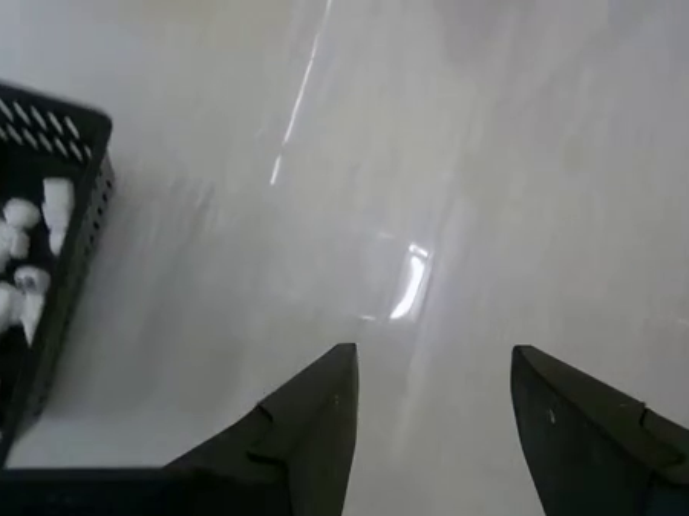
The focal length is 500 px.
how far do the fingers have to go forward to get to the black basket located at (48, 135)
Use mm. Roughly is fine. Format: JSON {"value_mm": 137}
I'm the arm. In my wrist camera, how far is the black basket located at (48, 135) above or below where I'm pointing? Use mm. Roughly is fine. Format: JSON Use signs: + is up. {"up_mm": 41}
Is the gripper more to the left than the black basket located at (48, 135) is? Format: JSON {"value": false}
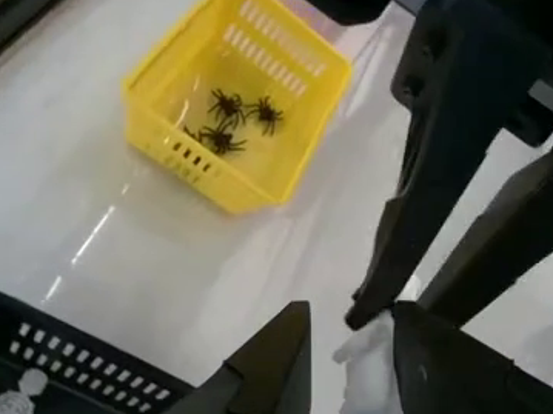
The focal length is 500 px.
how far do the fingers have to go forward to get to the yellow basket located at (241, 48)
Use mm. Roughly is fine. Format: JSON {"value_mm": 317}
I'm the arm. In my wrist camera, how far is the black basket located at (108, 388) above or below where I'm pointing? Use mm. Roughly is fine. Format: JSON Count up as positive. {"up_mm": -100}
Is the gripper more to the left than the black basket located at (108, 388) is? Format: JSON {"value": false}
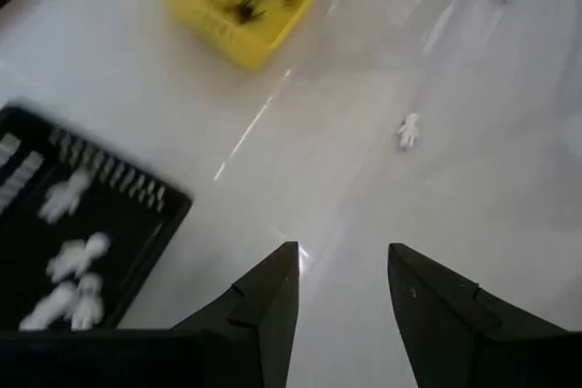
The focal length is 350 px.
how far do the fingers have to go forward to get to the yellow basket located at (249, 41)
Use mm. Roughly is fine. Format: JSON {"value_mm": 183}
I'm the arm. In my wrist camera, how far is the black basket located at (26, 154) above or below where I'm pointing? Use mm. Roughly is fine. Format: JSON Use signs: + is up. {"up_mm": 7}
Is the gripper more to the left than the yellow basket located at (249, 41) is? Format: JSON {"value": false}
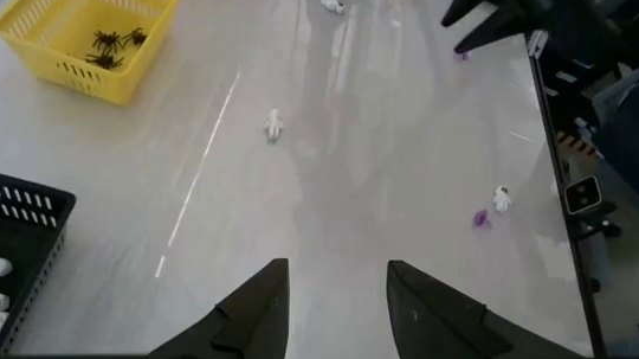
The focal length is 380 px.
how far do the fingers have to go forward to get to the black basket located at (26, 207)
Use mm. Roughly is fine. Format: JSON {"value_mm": 170}
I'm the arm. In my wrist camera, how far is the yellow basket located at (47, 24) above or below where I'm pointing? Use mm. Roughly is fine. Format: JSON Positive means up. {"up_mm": 99}
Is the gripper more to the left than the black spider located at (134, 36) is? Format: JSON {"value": false}
